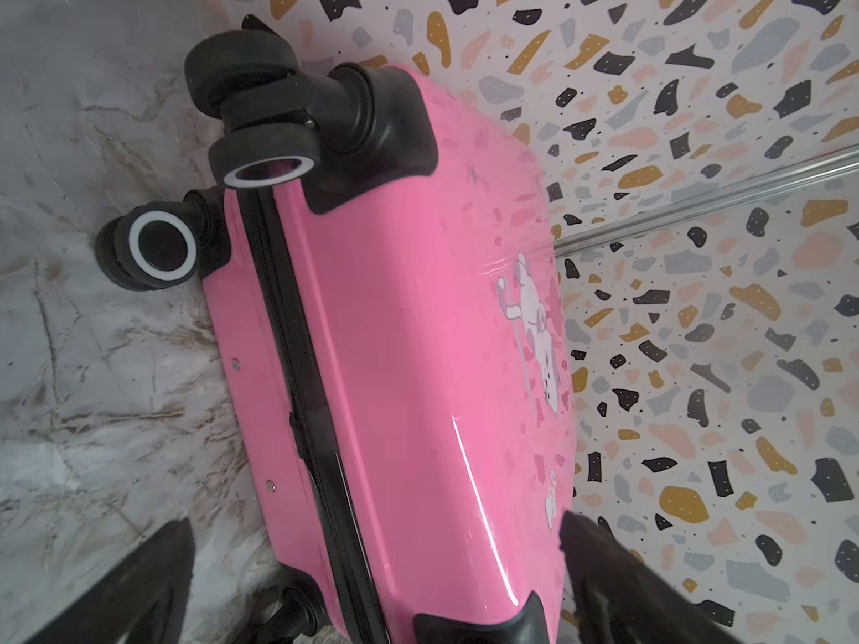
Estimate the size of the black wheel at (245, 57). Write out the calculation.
Actual span ≈ 4.7 cm
Endpoints: (189, 92), (280, 37)
Apparent span = sqrt((280 - 189)^2 + (92 - 37)^2) = 106 px
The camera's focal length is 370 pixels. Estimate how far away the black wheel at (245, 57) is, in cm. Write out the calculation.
Depth = focal length * actual span / apparent span = 370 * 4.7 / 106 = 16.4 cm
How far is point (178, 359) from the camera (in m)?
0.31
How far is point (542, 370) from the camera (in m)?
0.35
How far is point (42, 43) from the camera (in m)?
0.27
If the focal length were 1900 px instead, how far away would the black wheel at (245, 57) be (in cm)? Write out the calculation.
Depth = focal length * actual span / apparent span = 1900 * 4.7 / 106 = 84.2 cm
